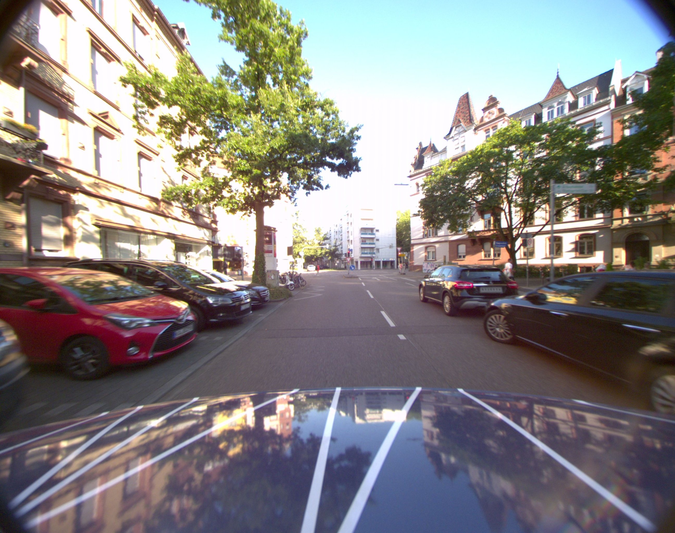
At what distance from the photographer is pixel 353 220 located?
239 ft

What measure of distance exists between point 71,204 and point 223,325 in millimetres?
9977

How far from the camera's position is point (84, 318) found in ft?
10.7

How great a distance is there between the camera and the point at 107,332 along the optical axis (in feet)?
10.5

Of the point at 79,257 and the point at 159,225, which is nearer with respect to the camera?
the point at 79,257

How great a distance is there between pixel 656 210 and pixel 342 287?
28.9 meters

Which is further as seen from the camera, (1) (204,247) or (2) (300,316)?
(1) (204,247)

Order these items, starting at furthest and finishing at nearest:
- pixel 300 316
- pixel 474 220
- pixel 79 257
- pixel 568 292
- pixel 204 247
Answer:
pixel 474 220 > pixel 204 247 > pixel 79 257 > pixel 300 316 > pixel 568 292

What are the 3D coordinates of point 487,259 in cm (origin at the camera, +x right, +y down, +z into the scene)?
(2008, -134, 3213)

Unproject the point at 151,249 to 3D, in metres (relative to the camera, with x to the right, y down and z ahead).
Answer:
(-11.21, -1.16, 14.19)

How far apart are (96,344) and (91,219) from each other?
10696 millimetres

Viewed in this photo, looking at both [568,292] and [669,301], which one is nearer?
[669,301]

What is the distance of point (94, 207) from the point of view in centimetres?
1029

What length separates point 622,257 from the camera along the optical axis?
22.7m

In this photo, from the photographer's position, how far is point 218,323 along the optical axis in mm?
5542

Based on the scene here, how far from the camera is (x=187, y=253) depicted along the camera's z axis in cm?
1814

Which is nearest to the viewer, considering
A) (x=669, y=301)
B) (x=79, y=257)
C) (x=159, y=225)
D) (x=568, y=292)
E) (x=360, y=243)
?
(x=669, y=301)

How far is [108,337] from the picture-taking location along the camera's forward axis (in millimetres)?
3211

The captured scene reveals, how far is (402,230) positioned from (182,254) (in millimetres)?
70461

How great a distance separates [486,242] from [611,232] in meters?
11.1

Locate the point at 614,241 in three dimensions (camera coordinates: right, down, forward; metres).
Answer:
(26.81, -2.70, 23.05)

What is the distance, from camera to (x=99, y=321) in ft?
10.9

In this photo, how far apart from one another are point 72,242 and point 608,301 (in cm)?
1560
